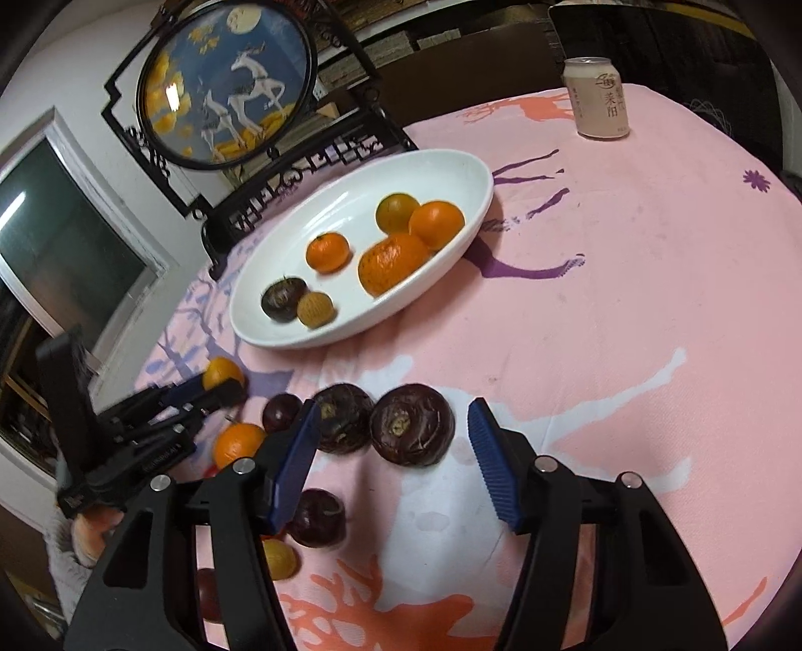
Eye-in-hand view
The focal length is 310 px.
Estimate the true distance between the pink cloth seen at (622, 310) and the large orange seen at (391, 261). [cm] A rough figure will do. Tell me briefly.
Estimated: 13cm.

Can you tell whether the dark wrinkled passion fruit seen at (413, 419) is broader than 8.5cm?
no

Does the large orange seen at (391, 261) or the pink cloth sit farther from the camera? Answer in a sentence.
It's the large orange.

depth of the white plate
[cm] A rough figure will do. Tell me briefly.
Maybe 34cm.

